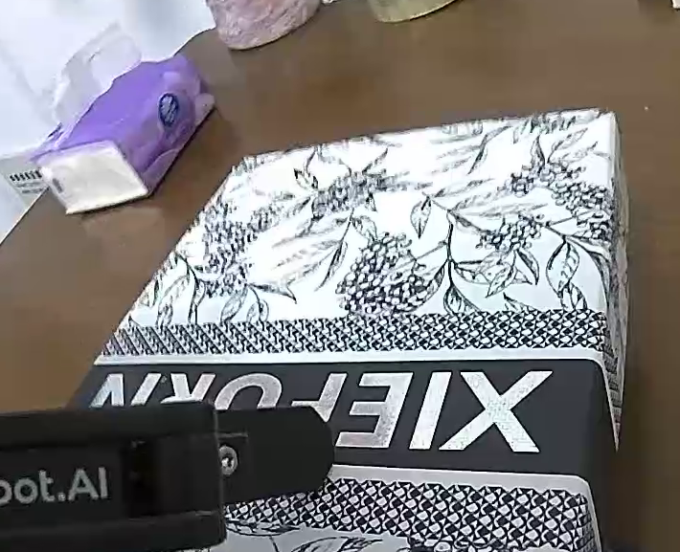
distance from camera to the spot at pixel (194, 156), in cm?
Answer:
Around 58.3 centimetres.
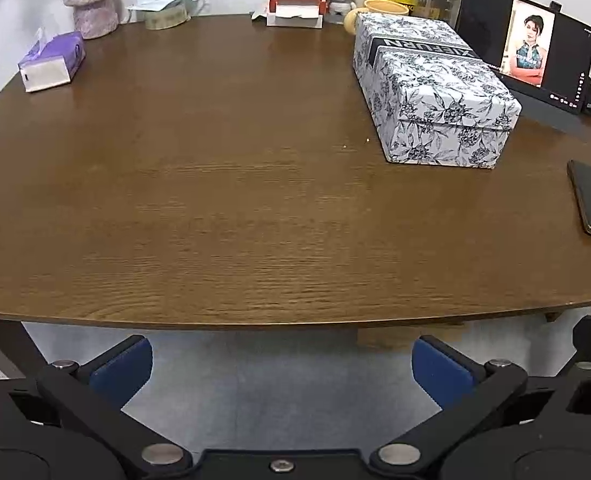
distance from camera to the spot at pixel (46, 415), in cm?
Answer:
Around 7.9 centimetres.
